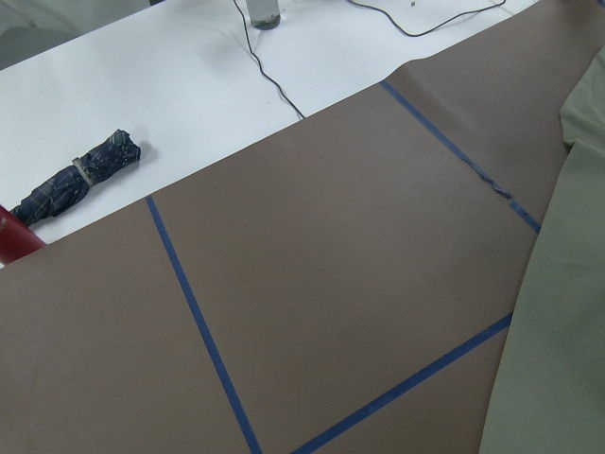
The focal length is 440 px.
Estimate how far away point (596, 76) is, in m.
0.648
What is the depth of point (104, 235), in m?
0.602
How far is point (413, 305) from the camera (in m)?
0.494
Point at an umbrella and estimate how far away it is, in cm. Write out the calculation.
Position in the image: (61, 191)
Opposite edges: (67, 167), (85, 195)
Size in the image = √((85 − 67)² + (195 − 167)²) = 33 px
True size ≈ 5.5 cm
Depth = focal length × true size ÷ size in the image = 440 × 5.5 ÷ 33 = 73.3 cm
